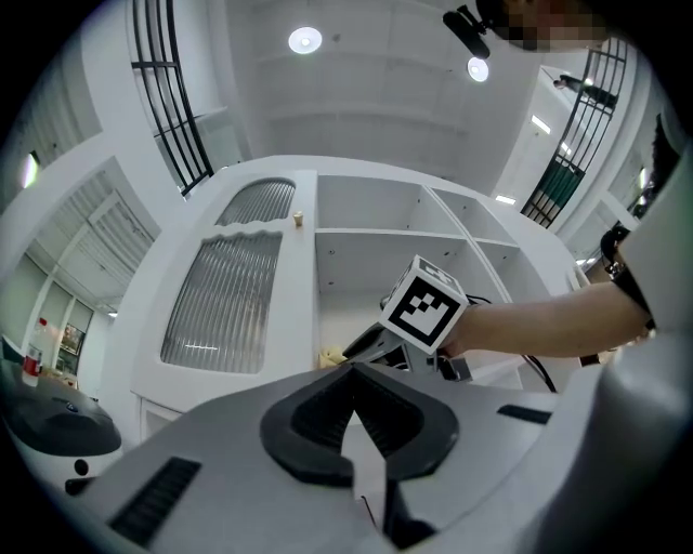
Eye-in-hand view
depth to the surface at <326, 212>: 23 in.
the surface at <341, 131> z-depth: 114 in.
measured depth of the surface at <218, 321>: 7 in.
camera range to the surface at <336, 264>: 16 in.
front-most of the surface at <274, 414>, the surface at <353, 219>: The surface at <274, 414>.
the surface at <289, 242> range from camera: 11 in.
